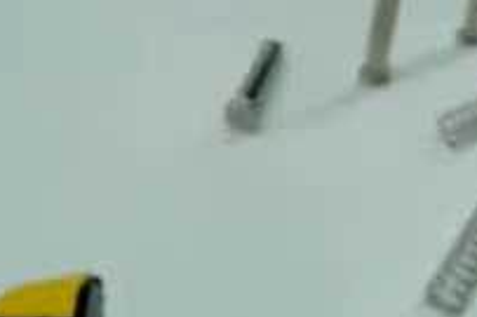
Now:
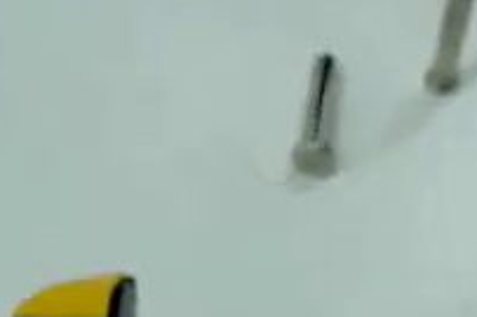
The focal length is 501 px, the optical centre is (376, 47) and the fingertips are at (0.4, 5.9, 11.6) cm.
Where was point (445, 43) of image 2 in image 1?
[376, 40]
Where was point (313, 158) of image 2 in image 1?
[243, 116]
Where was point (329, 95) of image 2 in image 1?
[270, 79]
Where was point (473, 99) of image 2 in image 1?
[401, 94]
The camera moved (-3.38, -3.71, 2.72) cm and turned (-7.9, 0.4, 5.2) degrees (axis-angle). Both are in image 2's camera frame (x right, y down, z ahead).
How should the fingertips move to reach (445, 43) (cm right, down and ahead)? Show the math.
In image 1: (376, 40)
Lens distortion: small
With the camera's turn undone = (376, 40) rotated by (7.9, -0.4, -5.2) degrees = (369, -29)
Shift in x = 369 - 445 = -76 px
Pixels from centre = 369 - 376 = -7 px
Depth = (focal length × move right - pixels from centre × move ahead) / shift = (501 × (-3.38) - (-7) × 2.72) / (-76) = (-1693.38 - (-19.04)) / (-76) = -1674.34 / (-76) = 22.0 cm
Right of the camera = (x - centre x) × depth / focal length = (445 - 376) × 22.0 / 501 = 3.0 cm
Down from the camera = (y - centre y) × depth / focal length = (43 - 47) × 22.0 / 501 = -0.2 cm
Offset = (right, down, depth) - fingertips = (3.0, -0.2, 22.0) - (0.4, 5.9, 11.6) = (2.6, -6.1, 10.4) cm
Between the fingers? no
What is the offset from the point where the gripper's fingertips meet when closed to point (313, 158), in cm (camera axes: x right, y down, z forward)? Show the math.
In image 1: (243, 116)
Lens distortion: small
With the camera's turn undone = (243, 116) rotated by (7.9, -0.4, -5.2) degrees = (244, 58)
Shift in y = 58 - 158 = -100 px
Pixels from centre = 58 - 47 = 11 px
Depth = (focal length × move down - pixels from centre × move ahead) / shift = (501 × (-3.71) - 11 × 2.72) / (-100) = (-1858.71 - 29.92) / (-100) = -1888.63 / (-100) = 18.9 cm
Right of the camera = (x - centre x) × depth / focal length = (313 - 376) × 18.9 / 501 = -2.4 cm
Down from the camera = (y - centre y) × depth / focal length = (158 - 47) × 18.9 / 501 = 4.2 cm
Offset = (right, down, depth) - fingertips = (-2.4, 4.2, 18.9) - (0.4, 5.9, 11.6) = (-2.8, -1.7, 7.3) cm
Between the fingers? no
